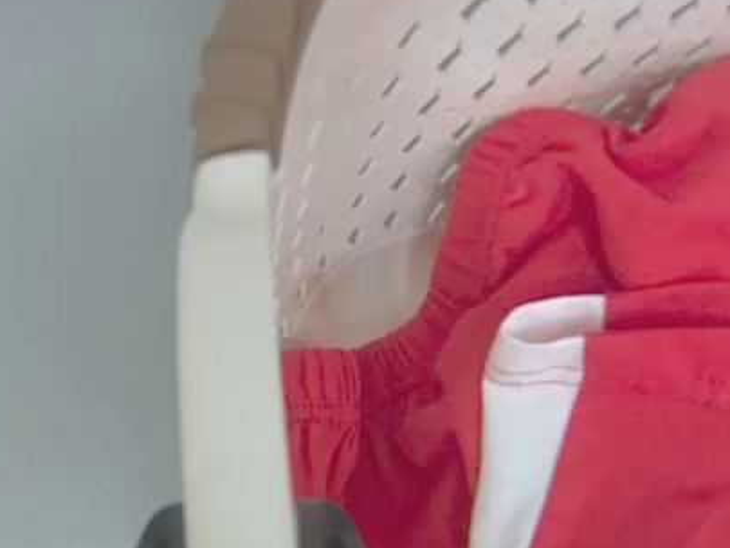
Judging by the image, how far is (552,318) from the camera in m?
0.180

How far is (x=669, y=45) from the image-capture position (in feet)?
0.664

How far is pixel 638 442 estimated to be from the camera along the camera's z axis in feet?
0.559

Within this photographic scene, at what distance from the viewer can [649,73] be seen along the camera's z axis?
0.207 metres

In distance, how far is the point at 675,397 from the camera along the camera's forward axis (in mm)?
171

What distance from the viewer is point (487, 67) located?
19.1 cm

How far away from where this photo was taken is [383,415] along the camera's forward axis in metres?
0.204

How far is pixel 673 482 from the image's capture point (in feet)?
0.554

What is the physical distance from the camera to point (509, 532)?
172mm
